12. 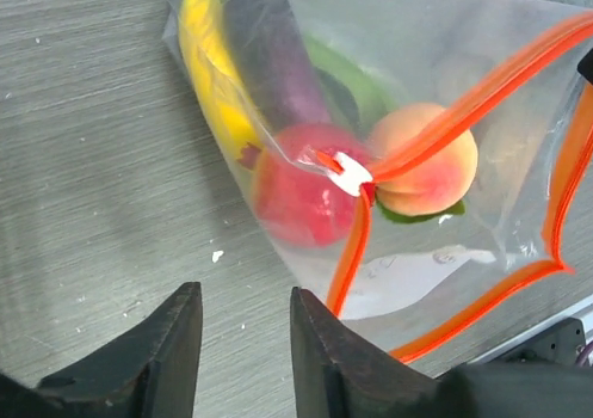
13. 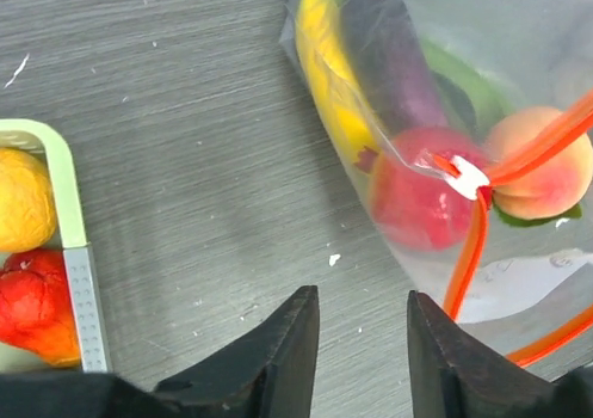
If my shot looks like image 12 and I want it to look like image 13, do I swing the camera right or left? Left
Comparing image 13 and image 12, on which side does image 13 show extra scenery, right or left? Left
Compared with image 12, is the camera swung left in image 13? Yes
